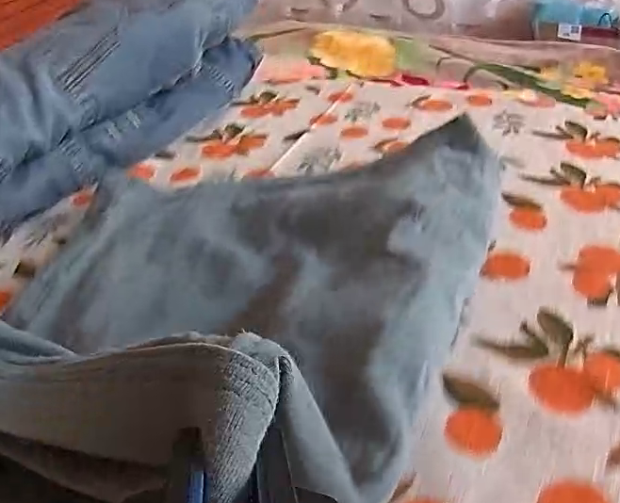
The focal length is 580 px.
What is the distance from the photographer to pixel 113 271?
11.03 inches

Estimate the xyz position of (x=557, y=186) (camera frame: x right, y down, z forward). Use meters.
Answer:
(0.147, -0.040, 0.322)

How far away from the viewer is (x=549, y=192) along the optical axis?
0.318 metres

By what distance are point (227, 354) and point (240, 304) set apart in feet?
0.435

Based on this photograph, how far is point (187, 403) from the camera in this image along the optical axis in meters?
0.117

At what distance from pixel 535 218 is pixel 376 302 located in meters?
0.128

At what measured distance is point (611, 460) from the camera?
179 millimetres

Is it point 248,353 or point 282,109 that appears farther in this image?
point 282,109

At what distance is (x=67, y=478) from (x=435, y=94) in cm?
38.7

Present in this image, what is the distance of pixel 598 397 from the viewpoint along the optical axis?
0.663ft

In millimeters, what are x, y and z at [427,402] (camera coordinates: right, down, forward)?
(45, 56, 211)

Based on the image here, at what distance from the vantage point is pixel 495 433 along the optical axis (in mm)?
196

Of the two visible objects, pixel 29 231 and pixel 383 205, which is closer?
pixel 383 205

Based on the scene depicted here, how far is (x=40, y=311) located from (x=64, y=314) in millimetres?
14

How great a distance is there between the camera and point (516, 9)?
184.8 cm

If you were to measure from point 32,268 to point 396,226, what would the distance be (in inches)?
8.04

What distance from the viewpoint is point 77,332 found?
0.247 meters

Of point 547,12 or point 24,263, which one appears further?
point 547,12

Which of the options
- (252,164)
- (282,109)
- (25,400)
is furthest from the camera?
(282,109)

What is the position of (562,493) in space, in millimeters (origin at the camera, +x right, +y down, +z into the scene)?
(88, 79, 172)

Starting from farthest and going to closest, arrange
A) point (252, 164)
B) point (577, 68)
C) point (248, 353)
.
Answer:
point (577, 68), point (252, 164), point (248, 353)

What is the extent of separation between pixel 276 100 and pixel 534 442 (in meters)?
0.349

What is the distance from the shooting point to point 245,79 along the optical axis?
47.1cm
